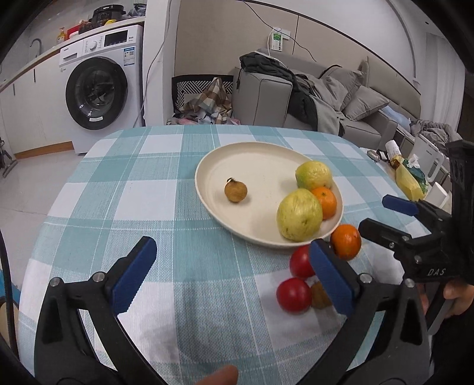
[request] Estimate the camera's range to the small brown fruit at 236,192. [inches] Answer in a sentence.
[reply] The range from the camera to the small brown fruit at 236,192 is 8.3 inches.
[request] Can you tell whether the small brown fruit at 236,192 is broader than 0.5 inches?
[reply] Yep
